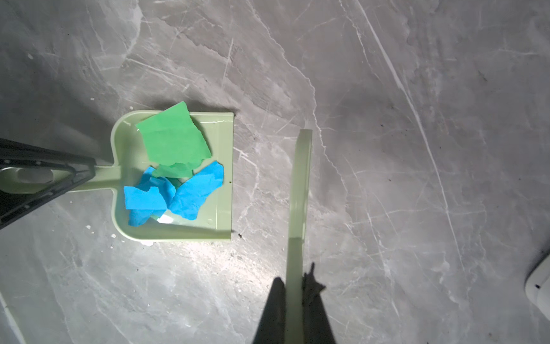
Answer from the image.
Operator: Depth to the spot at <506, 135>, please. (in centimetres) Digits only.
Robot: 23.9
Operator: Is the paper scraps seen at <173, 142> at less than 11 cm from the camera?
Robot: No
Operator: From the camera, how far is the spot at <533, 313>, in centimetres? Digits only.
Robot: 25.8
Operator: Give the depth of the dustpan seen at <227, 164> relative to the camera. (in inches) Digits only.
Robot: 9.5
